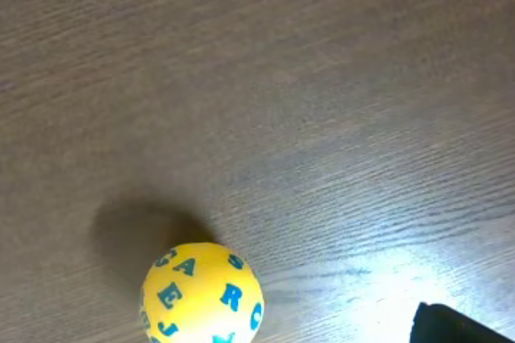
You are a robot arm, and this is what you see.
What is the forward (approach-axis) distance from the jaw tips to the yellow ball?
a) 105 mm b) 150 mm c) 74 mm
a
